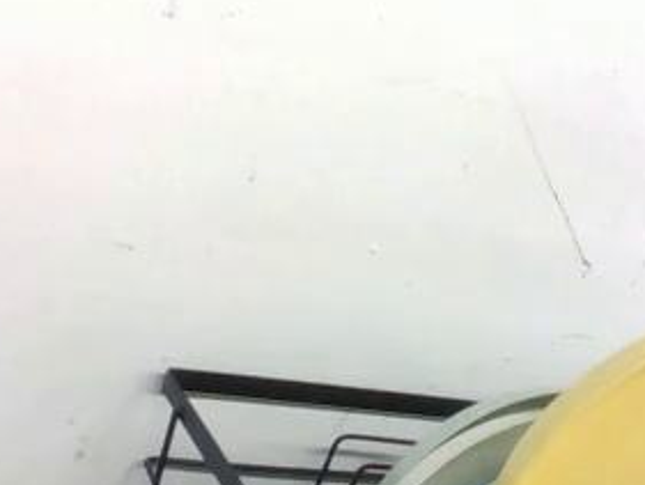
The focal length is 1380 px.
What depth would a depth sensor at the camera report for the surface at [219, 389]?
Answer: It's roughly 0.705 m from the lens.
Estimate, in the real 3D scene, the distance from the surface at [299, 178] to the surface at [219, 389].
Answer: Just about 0.119 m.
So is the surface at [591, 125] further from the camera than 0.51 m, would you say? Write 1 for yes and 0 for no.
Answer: 1
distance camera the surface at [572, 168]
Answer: The depth is 0.732 m.
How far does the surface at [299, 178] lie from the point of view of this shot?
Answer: Roughly 0.672 m.
